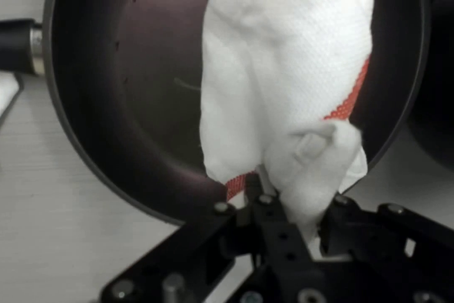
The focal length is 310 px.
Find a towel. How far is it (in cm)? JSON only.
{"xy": [287, 49], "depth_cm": 13.4}
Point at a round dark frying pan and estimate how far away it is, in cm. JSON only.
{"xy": [117, 57], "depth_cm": 28.5}
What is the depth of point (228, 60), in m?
0.148
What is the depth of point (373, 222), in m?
0.117
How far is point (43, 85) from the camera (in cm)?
29.4
